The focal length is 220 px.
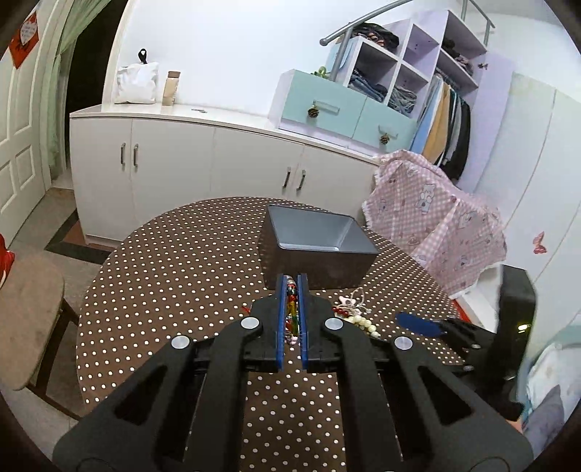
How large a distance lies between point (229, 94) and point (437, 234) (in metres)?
1.228

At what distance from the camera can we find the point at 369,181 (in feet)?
3.485

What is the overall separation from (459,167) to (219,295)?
1.512m

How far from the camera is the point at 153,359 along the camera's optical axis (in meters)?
0.053

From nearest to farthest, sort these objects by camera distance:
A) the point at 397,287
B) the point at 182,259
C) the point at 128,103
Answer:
the point at 182,259
the point at 397,287
the point at 128,103

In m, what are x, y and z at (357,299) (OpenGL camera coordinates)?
(0.092, -0.103, -0.291)

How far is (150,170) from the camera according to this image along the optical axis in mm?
809

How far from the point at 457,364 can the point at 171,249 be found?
1.421ft

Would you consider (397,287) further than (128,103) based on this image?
No

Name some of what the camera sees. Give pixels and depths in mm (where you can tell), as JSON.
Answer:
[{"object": "dark grey box", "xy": [320, 239], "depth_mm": 358}, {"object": "padded stool", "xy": [28, 309]}, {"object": "polka-dot table", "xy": [181, 261], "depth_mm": 255}]

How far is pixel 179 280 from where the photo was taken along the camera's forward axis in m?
0.230

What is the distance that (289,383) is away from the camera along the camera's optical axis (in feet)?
0.557

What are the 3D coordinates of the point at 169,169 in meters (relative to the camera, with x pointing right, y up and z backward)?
(-0.515, 0.233, -0.827)

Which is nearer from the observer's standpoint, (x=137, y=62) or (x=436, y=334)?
(x=436, y=334)

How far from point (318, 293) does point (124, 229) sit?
109.1cm

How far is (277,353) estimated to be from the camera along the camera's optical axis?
6.7 cm

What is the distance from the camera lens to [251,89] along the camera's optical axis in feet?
3.594

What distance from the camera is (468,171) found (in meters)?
1.105
